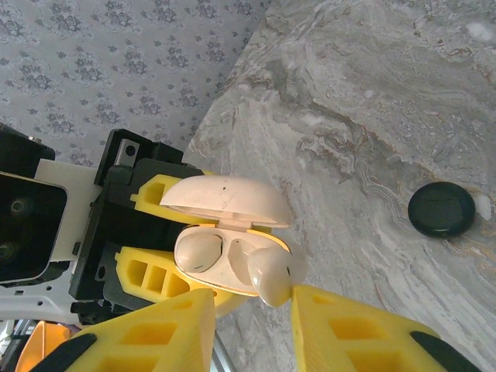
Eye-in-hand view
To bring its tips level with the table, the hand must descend 219 millimetres.
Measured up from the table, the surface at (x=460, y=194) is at 19 millimetres.
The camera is 291 millimetres above the table.
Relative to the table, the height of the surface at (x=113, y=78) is 180 millimetres.
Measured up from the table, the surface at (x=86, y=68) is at 227 millimetres.
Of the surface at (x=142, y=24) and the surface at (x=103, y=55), the surface at (x=142, y=24) is lower.
